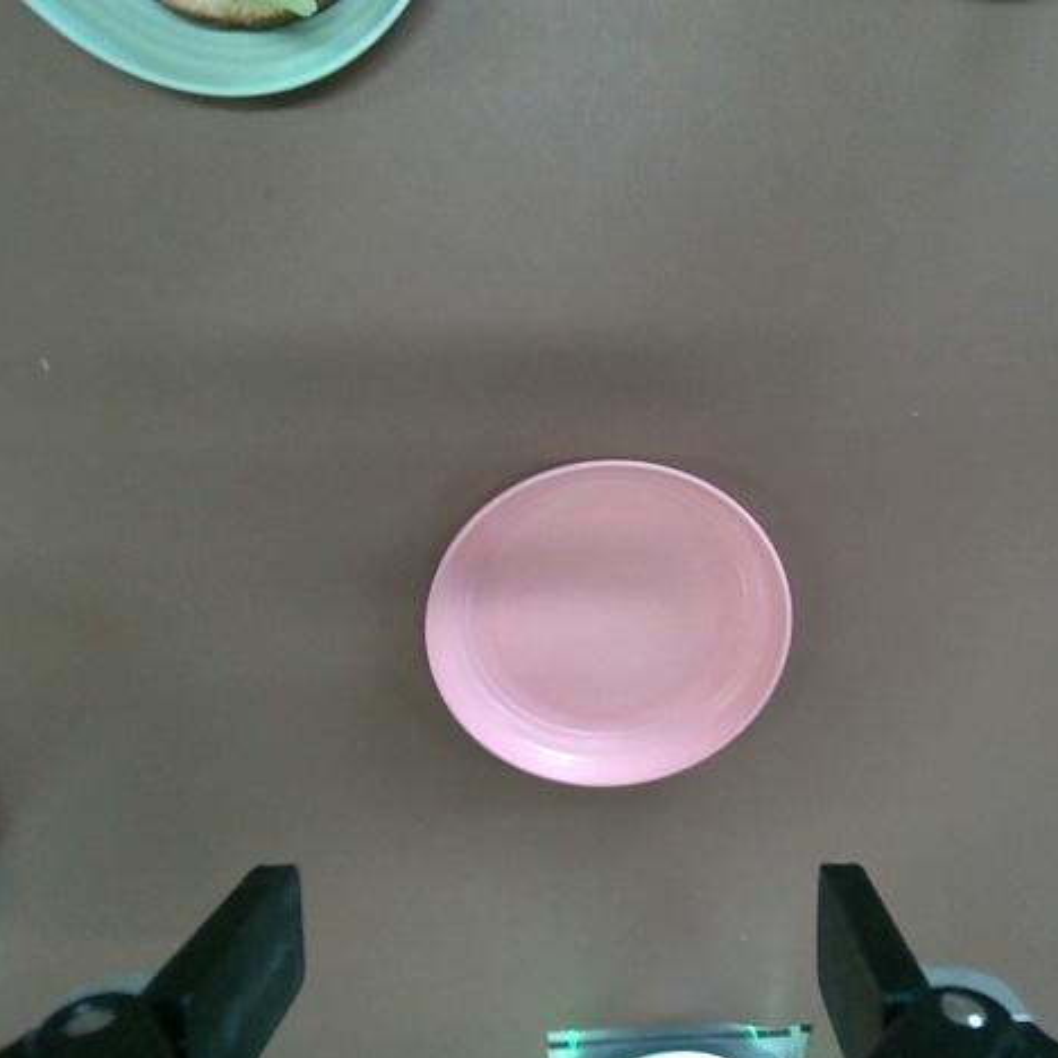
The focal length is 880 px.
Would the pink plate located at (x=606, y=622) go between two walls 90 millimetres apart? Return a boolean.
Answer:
False
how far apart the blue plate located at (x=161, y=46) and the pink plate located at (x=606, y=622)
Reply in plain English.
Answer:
The distance of the blue plate located at (x=161, y=46) from the pink plate located at (x=606, y=622) is about 340 millimetres.
